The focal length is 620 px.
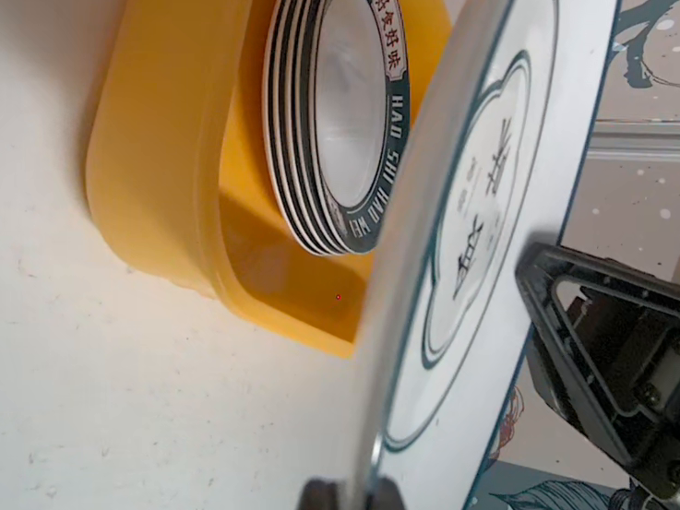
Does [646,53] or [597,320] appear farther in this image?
[646,53]

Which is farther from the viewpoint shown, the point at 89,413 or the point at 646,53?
the point at 646,53

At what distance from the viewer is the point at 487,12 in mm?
83

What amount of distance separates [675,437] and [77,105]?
0.249 metres

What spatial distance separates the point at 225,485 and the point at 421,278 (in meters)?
0.317

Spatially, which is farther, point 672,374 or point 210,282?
point 672,374

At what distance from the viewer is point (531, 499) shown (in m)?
0.846

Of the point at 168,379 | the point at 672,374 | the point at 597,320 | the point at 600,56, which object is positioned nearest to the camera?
the point at 600,56

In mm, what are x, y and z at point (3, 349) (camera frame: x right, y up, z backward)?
(-115, -28, -221)

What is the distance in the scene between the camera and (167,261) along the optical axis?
0.741 feet

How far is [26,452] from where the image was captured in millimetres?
237

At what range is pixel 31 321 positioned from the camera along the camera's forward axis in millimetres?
230

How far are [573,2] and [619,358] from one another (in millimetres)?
145

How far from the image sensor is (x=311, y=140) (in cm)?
31.7

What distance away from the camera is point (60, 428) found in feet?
0.822

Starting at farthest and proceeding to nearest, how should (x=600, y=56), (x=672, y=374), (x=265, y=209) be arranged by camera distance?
(x=265, y=209)
(x=672, y=374)
(x=600, y=56)

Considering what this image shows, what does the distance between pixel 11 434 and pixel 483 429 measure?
16.1 cm

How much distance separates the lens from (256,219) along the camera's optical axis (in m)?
0.362

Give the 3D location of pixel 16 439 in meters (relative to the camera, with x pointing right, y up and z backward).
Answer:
(-0.113, -0.058, -0.232)

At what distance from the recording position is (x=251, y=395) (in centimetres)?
38.6

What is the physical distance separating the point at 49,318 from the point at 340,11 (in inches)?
9.29

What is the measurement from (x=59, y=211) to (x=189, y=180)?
0.217 ft

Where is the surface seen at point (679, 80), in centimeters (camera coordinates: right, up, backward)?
(41.3, 20.1, -73.0)
